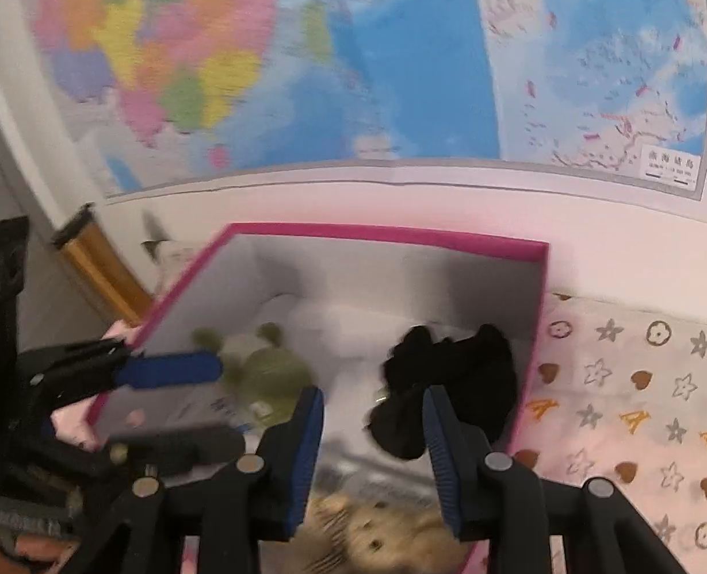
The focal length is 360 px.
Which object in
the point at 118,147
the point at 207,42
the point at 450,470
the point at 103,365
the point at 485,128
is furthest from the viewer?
the point at 118,147

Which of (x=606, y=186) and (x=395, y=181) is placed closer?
(x=606, y=186)

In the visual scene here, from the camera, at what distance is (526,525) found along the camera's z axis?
1.99 inches

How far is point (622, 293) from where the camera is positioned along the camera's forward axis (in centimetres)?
20.1

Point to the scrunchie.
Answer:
[455,390]

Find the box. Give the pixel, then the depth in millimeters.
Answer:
(386, 235), 248 millimeters

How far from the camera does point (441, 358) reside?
0.756 feet

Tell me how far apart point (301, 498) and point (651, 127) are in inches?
9.03

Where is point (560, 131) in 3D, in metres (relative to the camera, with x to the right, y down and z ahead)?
(0.114, -0.090, 0.161)

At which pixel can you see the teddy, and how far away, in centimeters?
(375, 545), 15.2 centimeters

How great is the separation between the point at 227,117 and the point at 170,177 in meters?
0.183

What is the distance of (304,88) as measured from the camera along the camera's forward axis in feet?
0.745

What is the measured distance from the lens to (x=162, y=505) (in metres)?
0.069

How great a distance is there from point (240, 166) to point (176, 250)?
247 millimetres

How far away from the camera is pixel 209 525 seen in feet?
0.210

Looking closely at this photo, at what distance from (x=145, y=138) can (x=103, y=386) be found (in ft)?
1.205

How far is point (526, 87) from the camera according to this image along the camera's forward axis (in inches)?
6.07

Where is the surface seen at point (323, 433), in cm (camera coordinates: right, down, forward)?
(-2.5, 11.6, 26.4)

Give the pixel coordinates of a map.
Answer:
(386, 62)

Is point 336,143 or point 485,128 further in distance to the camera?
point 336,143

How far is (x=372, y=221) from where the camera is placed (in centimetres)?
29.3
